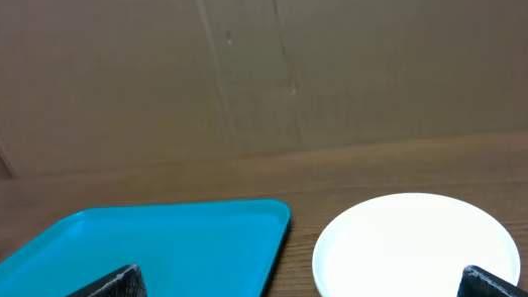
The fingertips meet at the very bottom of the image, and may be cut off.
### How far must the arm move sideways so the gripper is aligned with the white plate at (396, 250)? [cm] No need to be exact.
10 to the right

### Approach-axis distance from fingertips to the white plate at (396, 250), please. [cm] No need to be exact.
20

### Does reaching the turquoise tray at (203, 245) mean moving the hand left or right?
left

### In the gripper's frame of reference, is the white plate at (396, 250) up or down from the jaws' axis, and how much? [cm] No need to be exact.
16 down

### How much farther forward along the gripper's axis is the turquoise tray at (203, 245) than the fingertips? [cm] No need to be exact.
27

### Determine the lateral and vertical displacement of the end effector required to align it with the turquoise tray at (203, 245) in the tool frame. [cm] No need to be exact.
13 to the left; 21 down

